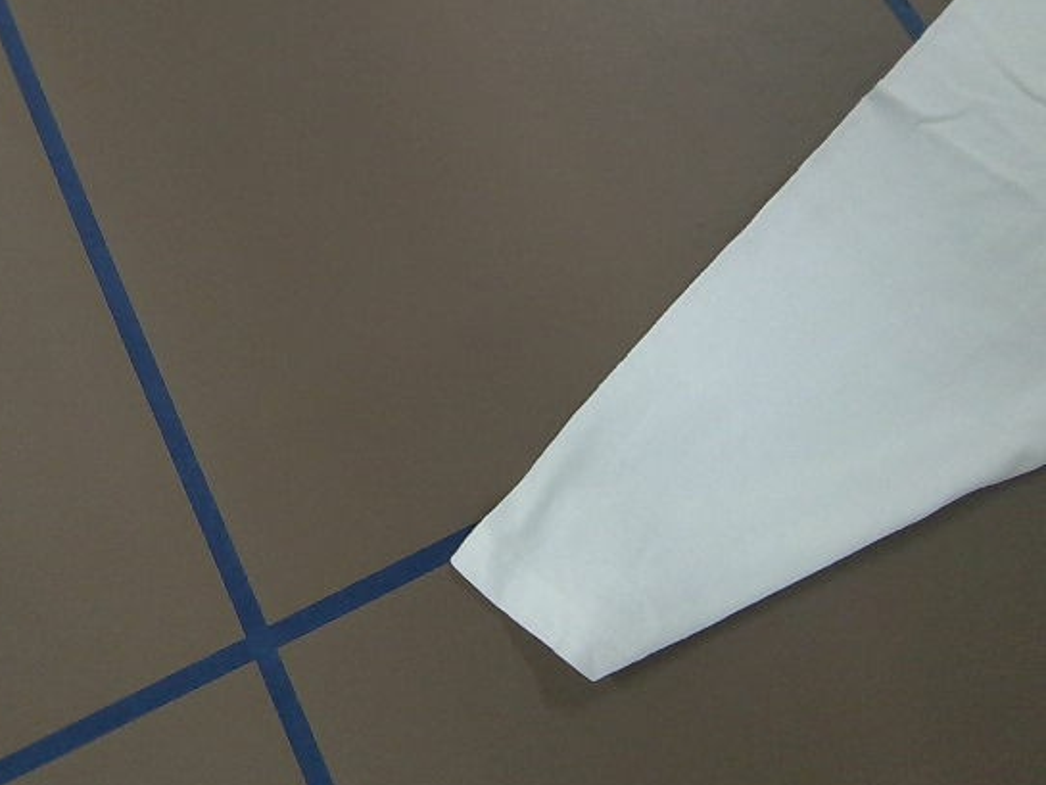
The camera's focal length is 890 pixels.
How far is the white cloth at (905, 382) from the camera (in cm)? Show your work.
Actual span ≈ 15.3 cm
Edges: (743, 232), (1007, 477)
Span in the image = √((1007 - 743)² + (477 - 232)²) = 360 px
Distance = focal length × actual span / span in the image = 890 × 15.3 / 360 = 37.8 cm
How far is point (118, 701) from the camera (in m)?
0.373
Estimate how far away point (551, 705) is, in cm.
36.8
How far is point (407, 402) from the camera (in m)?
0.399
